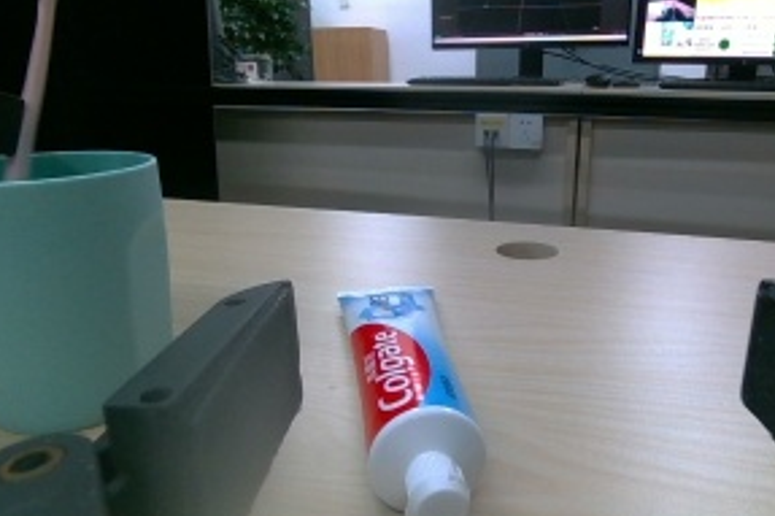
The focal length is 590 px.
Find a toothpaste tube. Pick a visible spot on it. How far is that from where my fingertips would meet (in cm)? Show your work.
Where the fingertips would meet: pixel (517, 309), depth ~ 11.2 cm
Toothpaste tube: pixel (422, 430), depth ~ 17.9 cm
Ahead = object depth - fingertip depth = 17.9 - 11.2 = 6.7 cm
Right of the fingertips ~ -2.4 cm
Down from the fingertips ~ 4.1 cm
Total distance = sqrt(ahead**2 + right**2 + down**2) = sqrt(6.7**2 + (-2.4)**2 + 4.1**2) = 8.2 cm
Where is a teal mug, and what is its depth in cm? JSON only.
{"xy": [36, 249], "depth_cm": 20.2}
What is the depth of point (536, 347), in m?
0.306
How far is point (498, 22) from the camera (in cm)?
177.6
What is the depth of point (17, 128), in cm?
22.1
